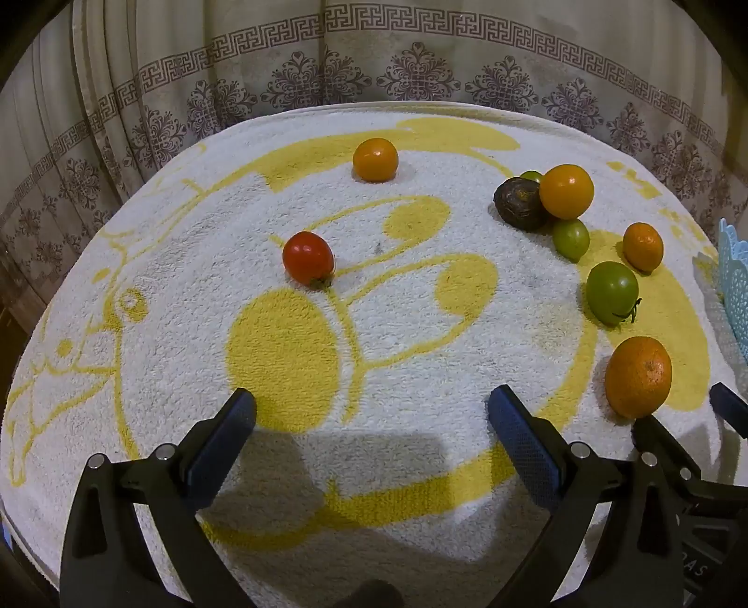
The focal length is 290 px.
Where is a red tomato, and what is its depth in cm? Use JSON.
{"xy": [307, 256], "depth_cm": 13.4}
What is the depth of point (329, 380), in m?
0.119
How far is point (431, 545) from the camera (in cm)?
7.7
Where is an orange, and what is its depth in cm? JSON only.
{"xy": [567, 191], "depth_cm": 13.4}
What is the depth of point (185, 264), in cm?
16.3
